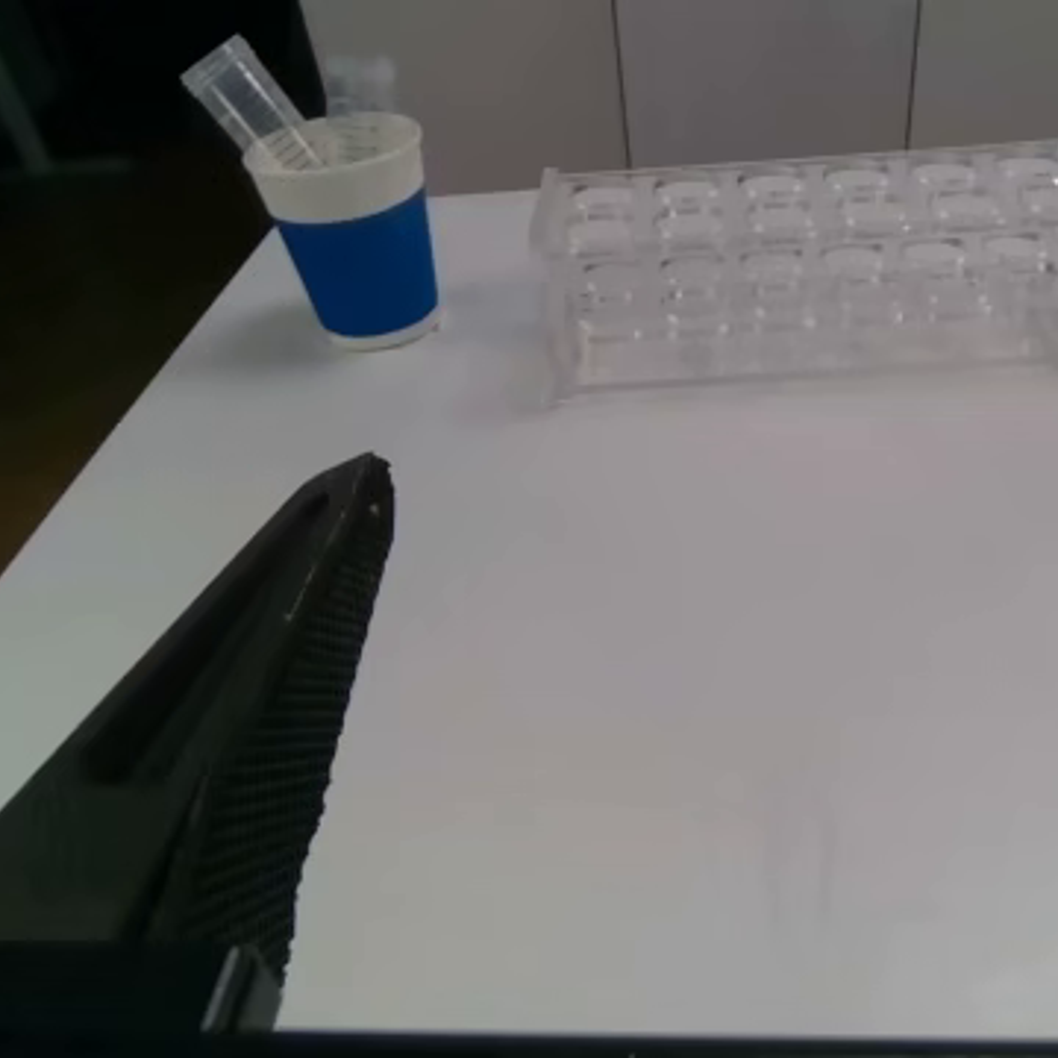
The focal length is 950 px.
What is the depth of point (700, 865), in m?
0.243
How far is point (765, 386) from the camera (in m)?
0.413
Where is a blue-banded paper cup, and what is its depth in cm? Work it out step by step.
Location: (345, 207)
Edges: (330, 127), (354, 346)
Apparent size = sqrt((354 - 330)^2 + (346 - 127)^2) = 220 px
Actual size ≈ 10.2 cm
Depth = focal length * actual size / apparent size = 950 * 10.2 / 220 = 44.0 cm
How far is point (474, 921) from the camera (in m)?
0.237
